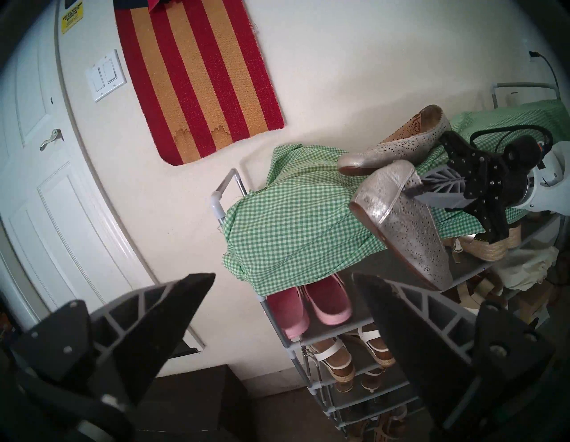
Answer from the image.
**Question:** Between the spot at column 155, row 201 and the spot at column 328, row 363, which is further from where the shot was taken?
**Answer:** spot at column 155, row 201

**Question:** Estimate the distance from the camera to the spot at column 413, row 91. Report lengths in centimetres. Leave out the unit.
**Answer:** 55.6

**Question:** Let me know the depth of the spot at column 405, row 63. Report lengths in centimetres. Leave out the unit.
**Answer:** 52.8

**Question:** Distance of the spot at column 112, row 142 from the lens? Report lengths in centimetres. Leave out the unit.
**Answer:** 54.8

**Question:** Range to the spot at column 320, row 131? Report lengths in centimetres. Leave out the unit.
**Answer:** 58.2

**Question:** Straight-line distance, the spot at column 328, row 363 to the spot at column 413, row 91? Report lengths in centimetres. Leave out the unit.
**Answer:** 75.1

